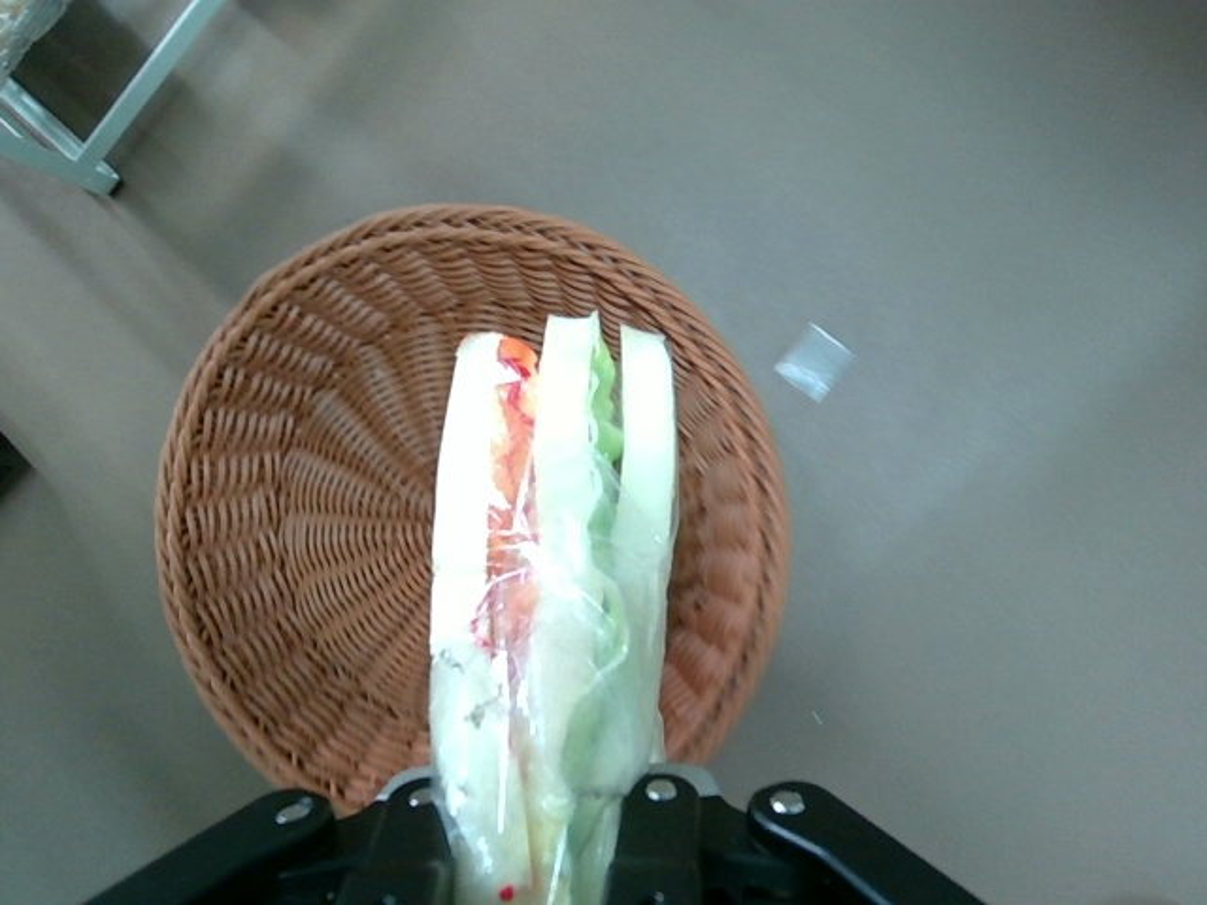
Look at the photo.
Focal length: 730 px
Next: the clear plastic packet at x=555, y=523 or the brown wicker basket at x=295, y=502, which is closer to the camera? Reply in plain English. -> The clear plastic packet is closer.
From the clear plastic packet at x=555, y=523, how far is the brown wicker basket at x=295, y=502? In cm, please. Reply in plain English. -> Close to 29.4 cm.
